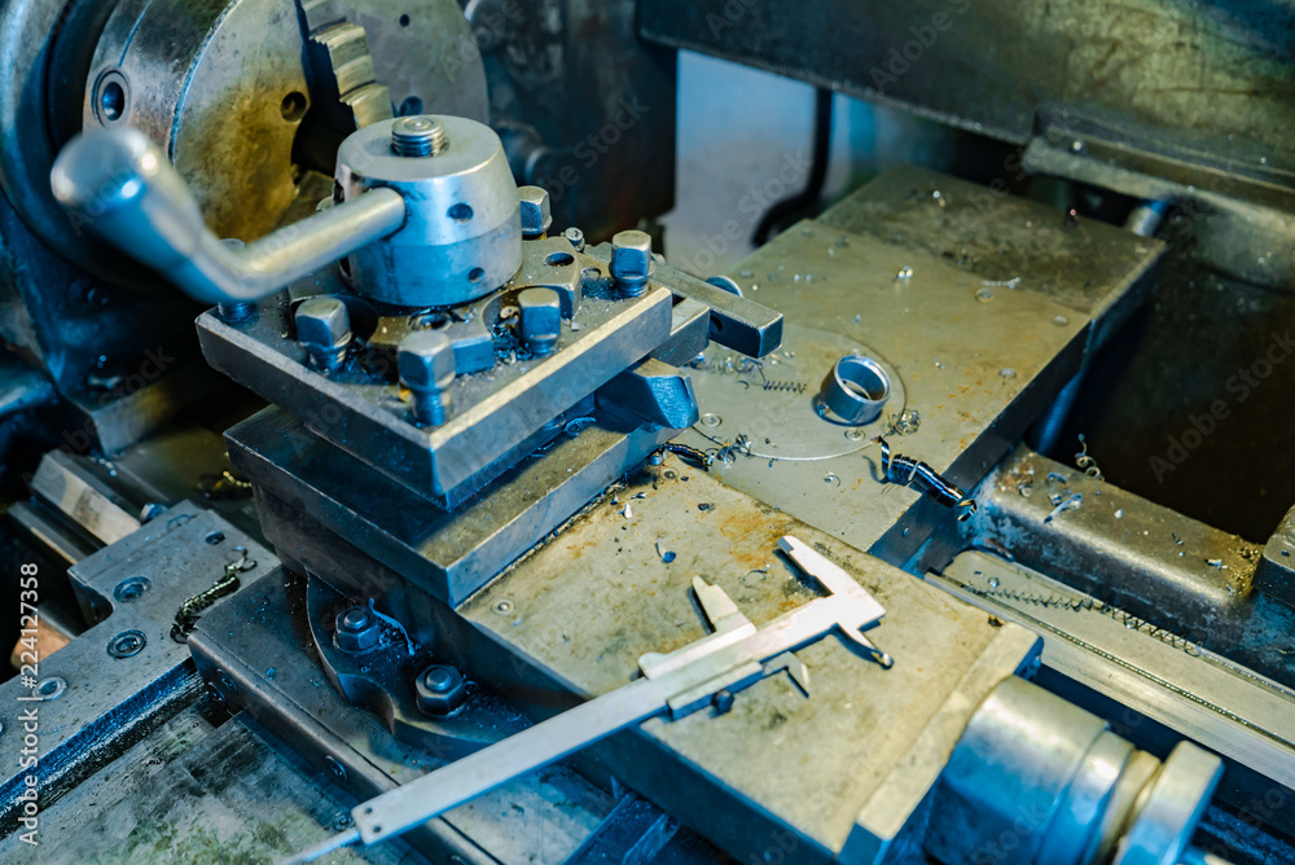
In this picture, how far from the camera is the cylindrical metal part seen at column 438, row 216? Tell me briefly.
I'd estimate 74.0 cm.
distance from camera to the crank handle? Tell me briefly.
That's 63.5 cm.
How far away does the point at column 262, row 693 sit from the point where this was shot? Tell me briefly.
I'd estimate 82.6 cm.
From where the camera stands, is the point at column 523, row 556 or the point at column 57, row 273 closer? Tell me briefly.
It's the point at column 523, row 556.
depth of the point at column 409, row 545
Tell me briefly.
It's roughly 75.9 cm from the lens.
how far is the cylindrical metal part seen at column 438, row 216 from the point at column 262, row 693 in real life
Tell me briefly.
Just about 25.5 cm.
